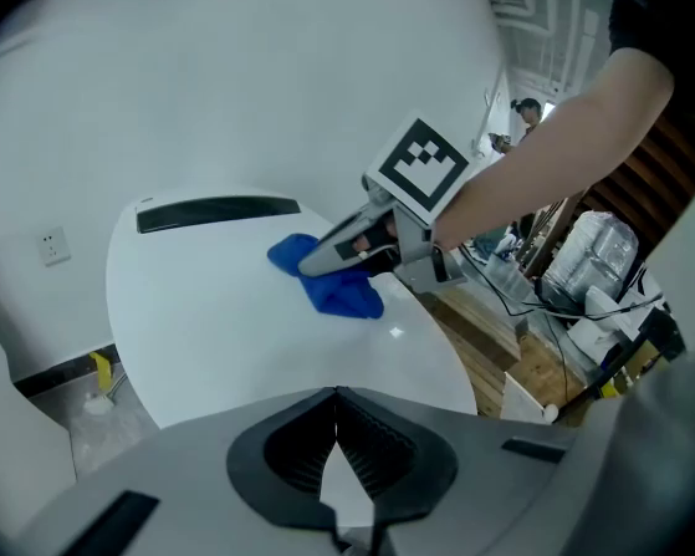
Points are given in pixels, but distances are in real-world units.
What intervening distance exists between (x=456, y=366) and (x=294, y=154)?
665 mm

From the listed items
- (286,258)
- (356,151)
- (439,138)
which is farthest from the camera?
(356,151)

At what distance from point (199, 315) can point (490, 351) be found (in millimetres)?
1134

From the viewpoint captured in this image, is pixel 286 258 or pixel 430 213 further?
pixel 286 258

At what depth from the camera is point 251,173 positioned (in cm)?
46.4

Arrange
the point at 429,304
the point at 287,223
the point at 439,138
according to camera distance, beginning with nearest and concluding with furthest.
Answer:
the point at 439,138 → the point at 287,223 → the point at 429,304

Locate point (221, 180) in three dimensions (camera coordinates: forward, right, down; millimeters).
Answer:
(415, -327, -265)

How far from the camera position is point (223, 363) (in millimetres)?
125

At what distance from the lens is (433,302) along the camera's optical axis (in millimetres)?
976

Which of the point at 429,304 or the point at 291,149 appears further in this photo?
the point at 429,304

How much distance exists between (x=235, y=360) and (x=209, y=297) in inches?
2.92

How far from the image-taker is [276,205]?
35.5 cm

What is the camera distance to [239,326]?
15.6 cm

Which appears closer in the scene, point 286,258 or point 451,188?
point 451,188

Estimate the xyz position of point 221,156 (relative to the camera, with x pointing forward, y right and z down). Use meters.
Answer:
(0.381, -0.312, -0.318)

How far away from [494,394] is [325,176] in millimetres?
1123

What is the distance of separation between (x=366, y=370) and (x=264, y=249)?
0.686 ft

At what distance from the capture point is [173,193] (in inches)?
9.83

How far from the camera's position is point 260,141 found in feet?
1.41

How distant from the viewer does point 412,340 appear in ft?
0.78

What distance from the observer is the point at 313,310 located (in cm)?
21.0

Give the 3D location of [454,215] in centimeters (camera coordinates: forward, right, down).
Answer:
(17.1, 10.5, -6.2)

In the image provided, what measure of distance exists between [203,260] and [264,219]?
15.1 cm
